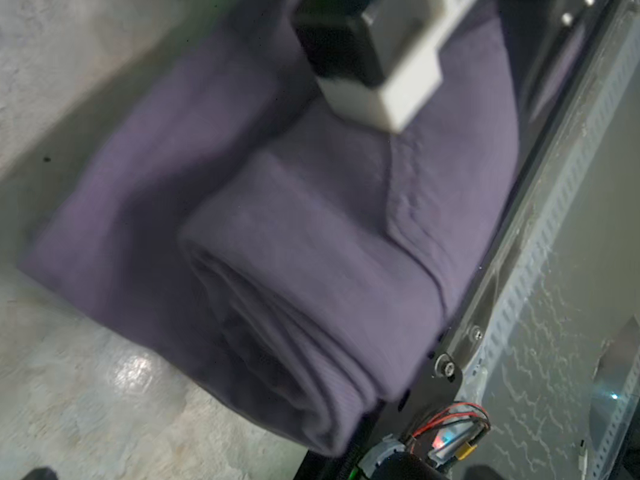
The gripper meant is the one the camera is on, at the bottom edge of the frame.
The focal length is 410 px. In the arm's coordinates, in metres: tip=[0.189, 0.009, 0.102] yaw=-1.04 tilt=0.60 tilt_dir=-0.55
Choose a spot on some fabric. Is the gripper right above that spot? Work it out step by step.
Fabric: pixel (265, 237)
Going straight down, the gripper lands at: (159, 349)
Gap right in the image ≈ 0.023 m
Gap up in the image ≈ 0.046 m
Image right, in the arm's axes = (cos(yaw), sin(yaw)) = (cos(-1.04), sin(-1.04)) = (0.506, -0.862)
Image up, in the arm's axes = (-sin(yaw), cos(yaw)) = (0.862, 0.506)
Move = gap right × image right + gap up × image up = 0.023 × (0.506, -0.862) + 0.046 × (0.862, 0.506) = (0.051, 0.003) m
Target = tip + move = (0.189, 0.009) + (0.051, 0.003) = (0.240, 0.012) m
Length of the move = √(0.051² + 0.003²) = 0.051 m
Lined up (within 0.02 m)? 0.051 ≥ 0.02, so no
